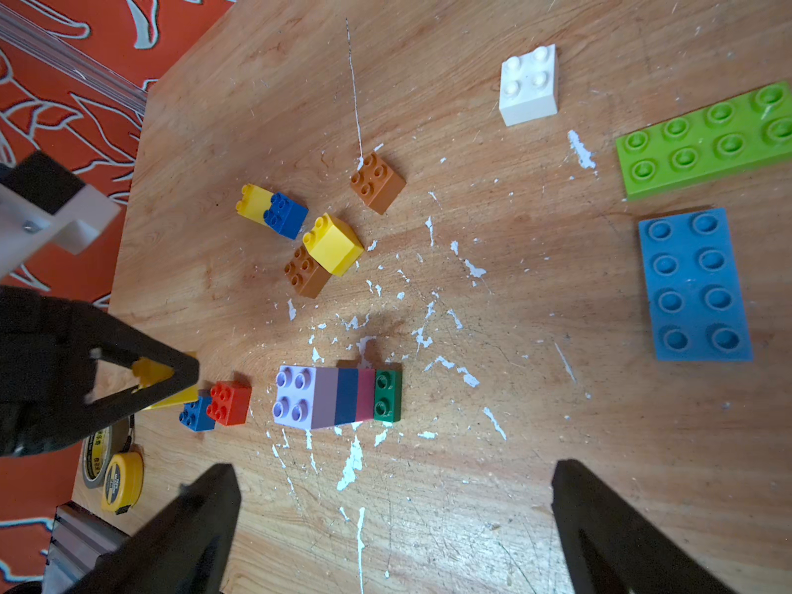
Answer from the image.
How far ahead of your fingertips is the light blue plate at column 693, row 285, counting only the way the gripper faces?
~2.9in

How far left or right should I steer the arm to line up with the lime plate at column 710, row 139?
right 5.9in

need to line up on the light blue plate at column 693, row 285, how much each way
right 5.3in, then up 0.9in

Is it an upward or downward move in the gripper's image to point at the lime plate at column 710, row 139?
up

What's the approach-axis offset to the lime plate at column 710, row 139 from the fingertips?
~4.3in

